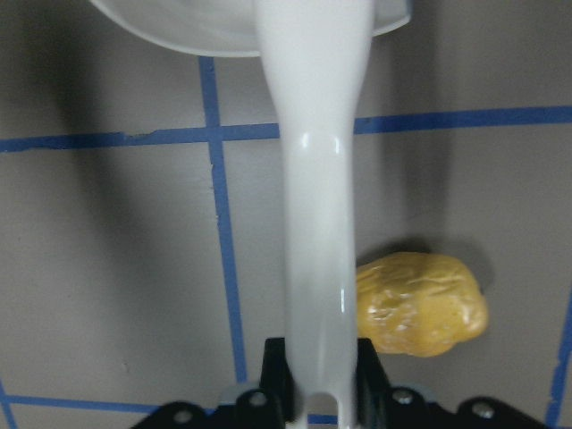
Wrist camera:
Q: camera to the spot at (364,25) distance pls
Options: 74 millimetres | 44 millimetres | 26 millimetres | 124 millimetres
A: 124 millimetres
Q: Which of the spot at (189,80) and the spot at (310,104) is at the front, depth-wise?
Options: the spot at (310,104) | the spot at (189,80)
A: the spot at (310,104)
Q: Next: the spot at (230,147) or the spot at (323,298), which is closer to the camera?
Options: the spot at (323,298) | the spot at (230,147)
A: the spot at (323,298)
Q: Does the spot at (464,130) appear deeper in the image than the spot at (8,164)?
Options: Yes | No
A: No
